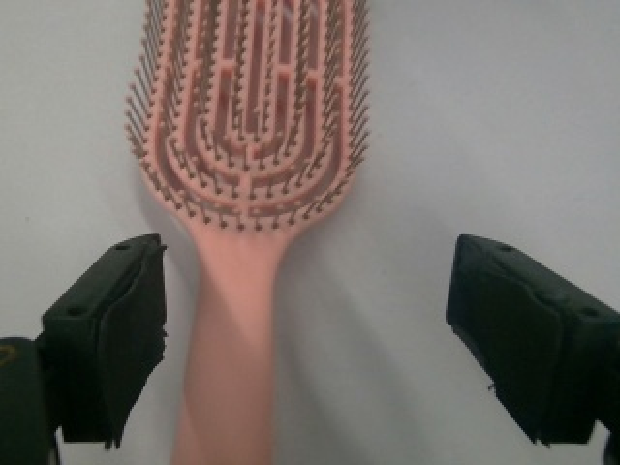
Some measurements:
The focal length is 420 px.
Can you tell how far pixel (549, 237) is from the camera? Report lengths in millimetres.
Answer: It's 153 mm away.
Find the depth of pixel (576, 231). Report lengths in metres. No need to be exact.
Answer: Roughly 0.16 m.
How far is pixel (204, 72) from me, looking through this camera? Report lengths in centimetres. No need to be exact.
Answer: Roughly 10 cm.
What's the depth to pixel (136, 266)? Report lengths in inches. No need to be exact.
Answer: Around 3 in.
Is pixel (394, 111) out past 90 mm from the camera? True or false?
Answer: True
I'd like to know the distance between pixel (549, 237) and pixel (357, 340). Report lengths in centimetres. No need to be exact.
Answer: I'd say 8 cm.
